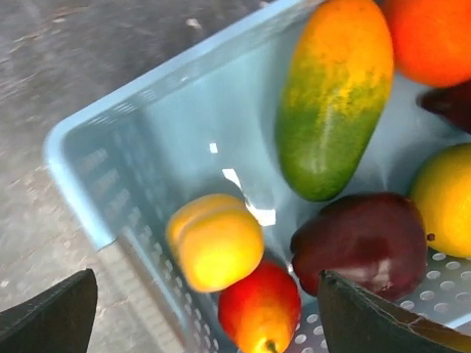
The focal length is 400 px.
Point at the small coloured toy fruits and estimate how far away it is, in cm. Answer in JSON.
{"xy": [334, 96], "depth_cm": 21.8}
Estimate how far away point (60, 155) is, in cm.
19.7
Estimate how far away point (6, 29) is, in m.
0.253
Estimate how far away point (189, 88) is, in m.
0.268
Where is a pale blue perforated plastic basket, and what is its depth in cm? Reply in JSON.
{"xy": [128, 158], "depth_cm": 27.8}
